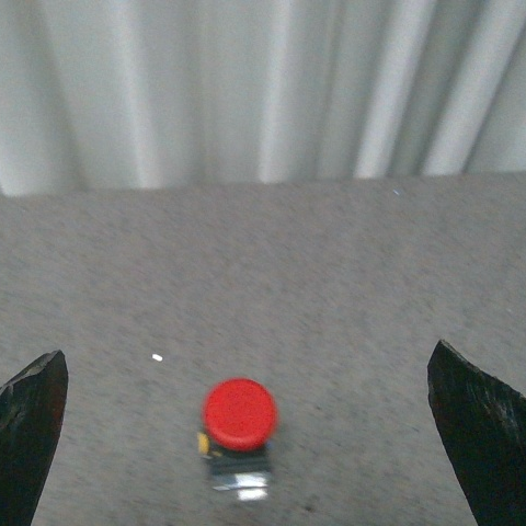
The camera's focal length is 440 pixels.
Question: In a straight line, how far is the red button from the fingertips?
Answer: about 5.2in

